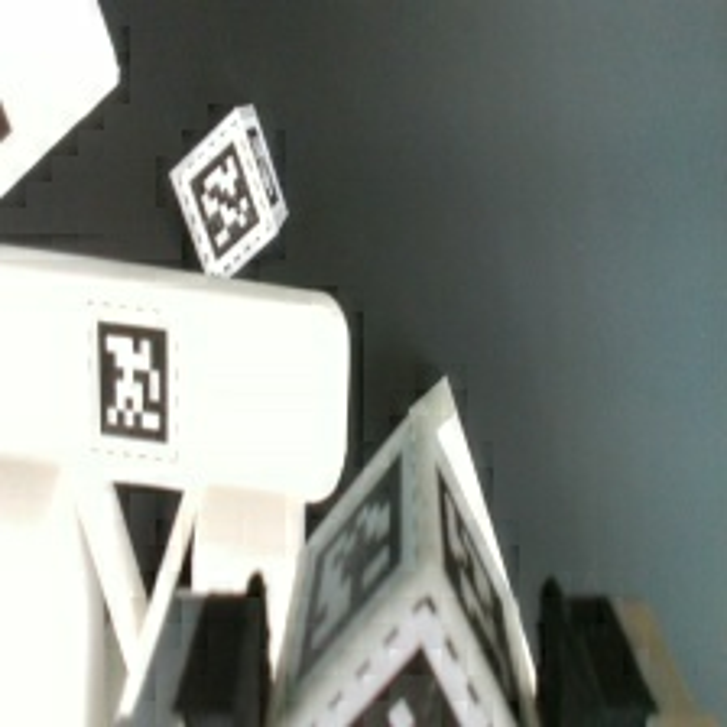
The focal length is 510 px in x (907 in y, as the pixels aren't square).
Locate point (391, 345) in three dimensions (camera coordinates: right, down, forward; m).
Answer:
(0.011, -0.003, 0.242)

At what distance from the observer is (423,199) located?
0.231 metres

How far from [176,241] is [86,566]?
92mm

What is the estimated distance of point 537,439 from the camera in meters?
0.251

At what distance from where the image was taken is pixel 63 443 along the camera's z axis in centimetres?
15.1

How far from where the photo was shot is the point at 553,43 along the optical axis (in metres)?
0.222

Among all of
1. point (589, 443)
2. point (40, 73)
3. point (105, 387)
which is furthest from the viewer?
point (589, 443)

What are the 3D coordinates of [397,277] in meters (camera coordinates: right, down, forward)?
(0.013, -0.021, 0.236)

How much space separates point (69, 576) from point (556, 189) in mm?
208

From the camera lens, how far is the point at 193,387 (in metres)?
0.150

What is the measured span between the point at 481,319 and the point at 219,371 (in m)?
0.134

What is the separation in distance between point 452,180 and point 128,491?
176mm

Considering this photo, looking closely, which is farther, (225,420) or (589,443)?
(589,443)

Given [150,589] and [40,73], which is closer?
[40,73]

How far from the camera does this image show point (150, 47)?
0.714ft

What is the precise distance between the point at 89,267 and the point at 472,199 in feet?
0.506

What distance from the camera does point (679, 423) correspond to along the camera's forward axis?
0.251m

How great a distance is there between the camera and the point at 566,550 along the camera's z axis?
0.261 metres

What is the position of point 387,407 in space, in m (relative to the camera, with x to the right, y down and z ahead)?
(0.009, 0.013, 0.247)

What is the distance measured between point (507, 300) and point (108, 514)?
0.562 feet

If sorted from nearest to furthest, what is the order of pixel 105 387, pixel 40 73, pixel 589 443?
pixel 105 387, pixel 40 73, pixel 589 443

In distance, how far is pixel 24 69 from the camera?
0.215 metres

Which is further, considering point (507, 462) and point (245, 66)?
point (507, 462)
